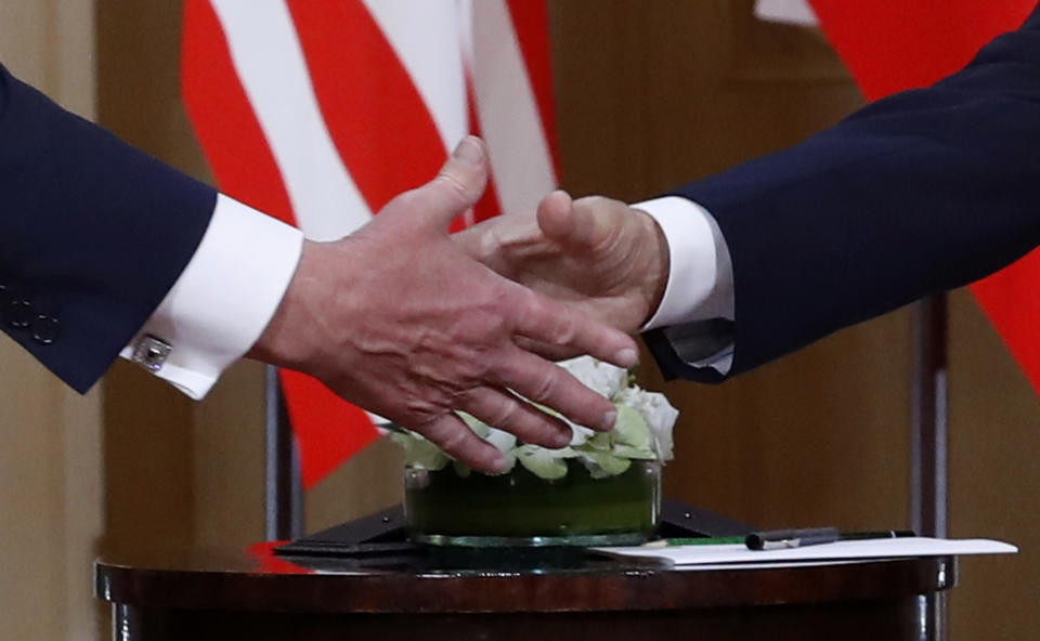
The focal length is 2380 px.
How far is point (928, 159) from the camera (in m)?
1.793
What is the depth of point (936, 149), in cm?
180.7
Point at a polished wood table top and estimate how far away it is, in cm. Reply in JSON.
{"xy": [492, 583], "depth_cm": 134.9}
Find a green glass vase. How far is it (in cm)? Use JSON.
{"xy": [534, 507], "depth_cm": 150.2}
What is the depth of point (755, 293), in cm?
169.7
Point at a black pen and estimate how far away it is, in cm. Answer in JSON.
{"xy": [811, 536], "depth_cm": 153.2}
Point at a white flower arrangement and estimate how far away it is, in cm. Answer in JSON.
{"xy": [585, 443], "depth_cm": 152.6}
